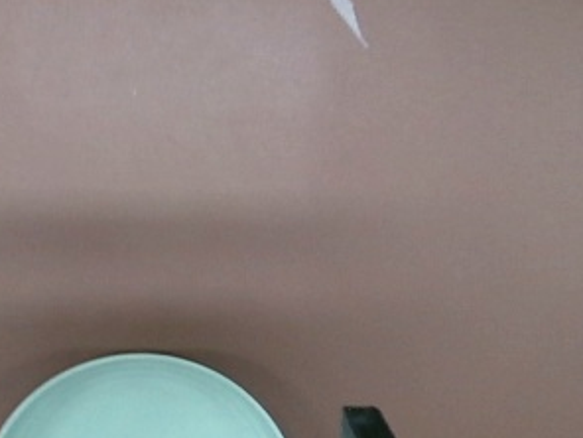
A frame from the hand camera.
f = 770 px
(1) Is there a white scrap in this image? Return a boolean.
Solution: True
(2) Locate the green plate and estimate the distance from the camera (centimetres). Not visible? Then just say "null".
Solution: (121, 421), 48.8 centimetres
